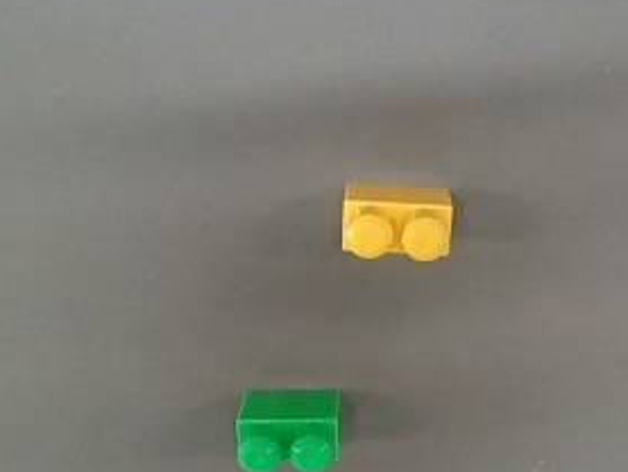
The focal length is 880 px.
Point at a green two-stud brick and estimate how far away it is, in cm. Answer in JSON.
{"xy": [282, 427], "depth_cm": 54.6}
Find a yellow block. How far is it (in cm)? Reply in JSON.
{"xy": [386, 218], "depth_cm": 49.3}
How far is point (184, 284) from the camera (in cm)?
55.2
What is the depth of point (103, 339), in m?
0.560
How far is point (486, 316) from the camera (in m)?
0.570
